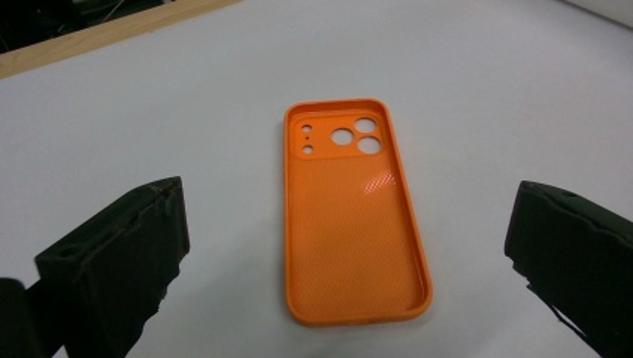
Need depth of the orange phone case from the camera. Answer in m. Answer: 0.178
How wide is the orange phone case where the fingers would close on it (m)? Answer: 0.076
